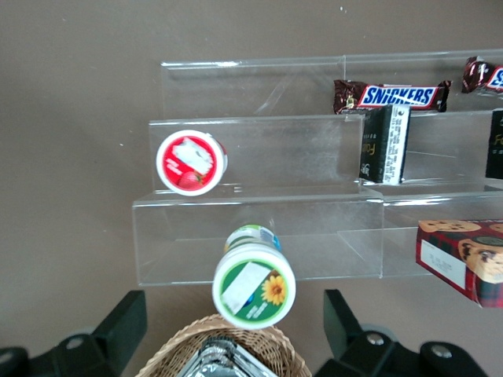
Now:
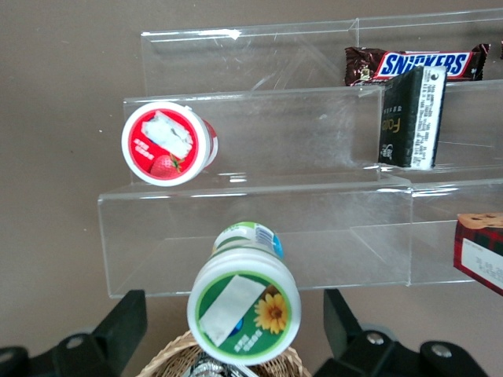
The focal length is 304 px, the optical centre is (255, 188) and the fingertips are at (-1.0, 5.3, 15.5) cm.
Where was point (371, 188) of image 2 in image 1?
[351, 199]
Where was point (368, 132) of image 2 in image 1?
[352, 152]
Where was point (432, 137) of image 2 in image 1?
[399, 159]
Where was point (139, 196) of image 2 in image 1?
[166, 203]
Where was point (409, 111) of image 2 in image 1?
[382, 138]
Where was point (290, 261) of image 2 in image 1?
[286, 257]
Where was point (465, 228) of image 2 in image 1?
[423, 232]
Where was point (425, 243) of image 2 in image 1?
[395, 244]
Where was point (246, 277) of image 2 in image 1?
[256, 263]
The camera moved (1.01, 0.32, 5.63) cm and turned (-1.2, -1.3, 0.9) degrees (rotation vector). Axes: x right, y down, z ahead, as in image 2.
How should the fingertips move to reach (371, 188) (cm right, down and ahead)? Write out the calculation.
Same point in image 1: (351, 199)
Lens distortion: small
With the camera's turn undone = (351, 199) rotated by (1.2, 1.3, -0.9) degrees = (359, 191)
Disparity in x = 359 - 371 = -12 px
Pixels from centre = 359 - 255 = 104 px
Depth = (focal length * move right - pixels from centre * move ahead) / disparity = (304 * 1.01 - 104 * 5.63) / (-12) = (307.04 - 585.52) / (-12) = -278.48 / (-12) = 23.2 cm
Right of the camera = (x - centre x) * depth / focal length = (371 - 255) * 23.2 / 304 = 8.9 cm
Down from the camera = (y - centre y) * depth / focal length = (188 - 188) * 23.2 / 304 = 0.0 cm
From the fingertips = (right, down, depth) - fingertips = (8.9, 0.0, 23.2) - (-1.0, 5.3, 15.5) = (9.9, -5.3, 7.7) cm
Between the fingers? no
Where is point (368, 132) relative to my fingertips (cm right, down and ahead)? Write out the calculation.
Same point in image 1: (352, 152)
Lens distortion: small
With the camera's turn undone = (352, 152) rotated by (1.2, 1.3, -0.9) degrees = (359, 144)
Disparity in y = 144 - 132 = 12 px
Pixels from centre = 144 - 188 = -44 px
Depth = (focal length * move down - pixels from centre * move ahead) / disparity = (304 * 0.32 - (-44) * 5.63) / 12 = (97.28 - (-247.72)) / 12 = 345 / 12 = 28.8 cm
Right of the camera ≈ 10.9 cm
Down from the camera ≈ -5.4 cm
From the fingertips = (right, down, depth) - fingertips = (10.9, -5.4, 28.8) - (-1.0, 5.3, 15.5) = (11.9, -10.7, 13.3) cm
Between the fingers? no
